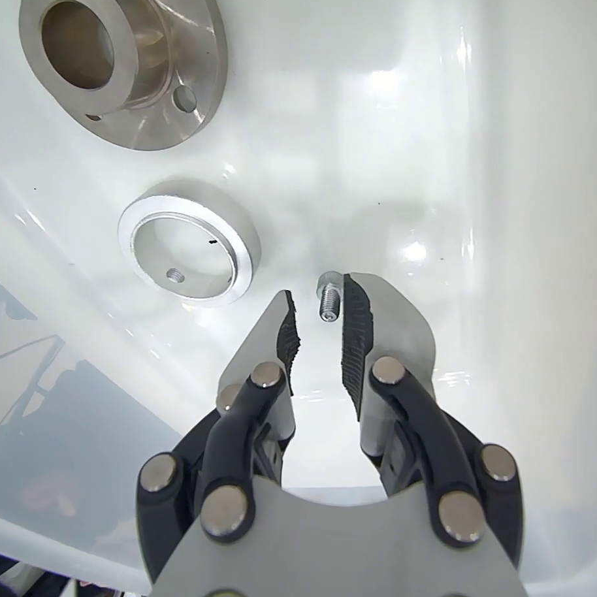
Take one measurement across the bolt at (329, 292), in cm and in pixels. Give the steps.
Real size ≈ 2.2 cm
Edge pixels: (328, 322), (330, 271)
Apparent size = √((330 − 328)² + (322 − 271)²) = 51 px
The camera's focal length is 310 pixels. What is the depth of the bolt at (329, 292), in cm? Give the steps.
Distance from the camera = focal length × real size ÷ apparent size = 310 × 2.2 ÷ 51 = 13.4 cm
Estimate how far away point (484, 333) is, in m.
0.149
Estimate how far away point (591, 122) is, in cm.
8.8
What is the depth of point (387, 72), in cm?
8.4
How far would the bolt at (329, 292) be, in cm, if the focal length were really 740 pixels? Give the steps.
Distance from the camera = focal length × real size ÷ apparent size = 740 × 2.2 ÷ 51 = 31.9 cm
